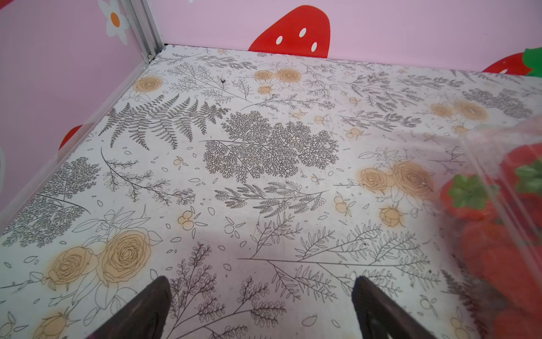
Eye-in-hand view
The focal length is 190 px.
Input: My fingers vs the sheet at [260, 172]: how far apart, left to right? Use a full sentence.
Output: The horizontal offset in the image from the tool tip to the sheet is 0.4 cm left.
Input: Find the depth of the sheet. Use a full sentence.
Output: The estimated depth of the sheet from the camera is 19.1 cm.
